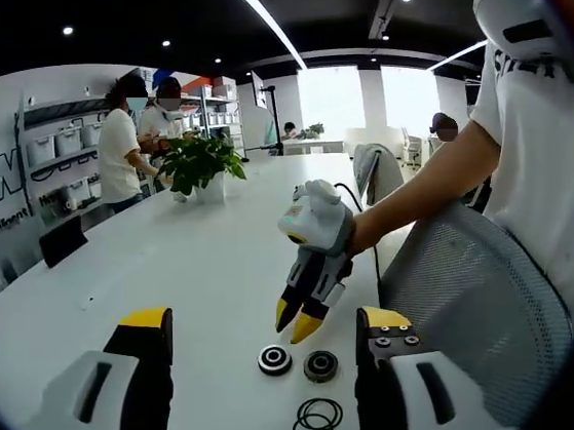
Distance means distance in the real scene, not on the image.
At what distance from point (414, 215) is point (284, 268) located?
27.3 centimetres

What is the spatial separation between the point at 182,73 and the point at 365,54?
466.4 centimetres

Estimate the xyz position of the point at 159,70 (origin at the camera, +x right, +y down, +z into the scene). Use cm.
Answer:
(-225.7, -264.3, 277.3)

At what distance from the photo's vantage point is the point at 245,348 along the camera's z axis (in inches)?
10.37

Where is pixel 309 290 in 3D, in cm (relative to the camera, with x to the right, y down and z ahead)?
(3.1, 10.2, 28.0)

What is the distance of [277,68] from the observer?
16.873 ft

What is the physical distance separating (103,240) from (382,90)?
647.2cm

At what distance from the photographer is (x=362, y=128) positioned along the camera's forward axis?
5.309m

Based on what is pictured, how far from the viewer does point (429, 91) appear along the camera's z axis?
4.394 m

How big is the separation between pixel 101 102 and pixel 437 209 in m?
2.987

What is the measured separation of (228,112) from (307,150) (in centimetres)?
234.1

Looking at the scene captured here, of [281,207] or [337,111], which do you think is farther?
[337,111]

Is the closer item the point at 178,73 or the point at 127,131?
the point at 127,131

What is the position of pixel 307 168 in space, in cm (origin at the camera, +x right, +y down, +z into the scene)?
(13.4, -29.8, 138.0)

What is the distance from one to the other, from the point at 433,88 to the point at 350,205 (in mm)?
6413

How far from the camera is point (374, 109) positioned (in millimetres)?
5079

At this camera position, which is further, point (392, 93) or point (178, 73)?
point (392, 93)

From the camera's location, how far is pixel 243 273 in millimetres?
435

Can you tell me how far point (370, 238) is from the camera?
0.935 ft

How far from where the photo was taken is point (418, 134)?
4.887 metres

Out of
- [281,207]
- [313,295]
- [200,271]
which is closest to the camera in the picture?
[313,295]

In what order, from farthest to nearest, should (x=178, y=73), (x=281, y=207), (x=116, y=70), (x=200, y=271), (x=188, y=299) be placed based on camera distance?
(x=178, y=73), (x=116, y=70), (x=281, y=207), (x=200, y=271), (x=188, y=299)

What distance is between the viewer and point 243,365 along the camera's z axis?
23.5cm
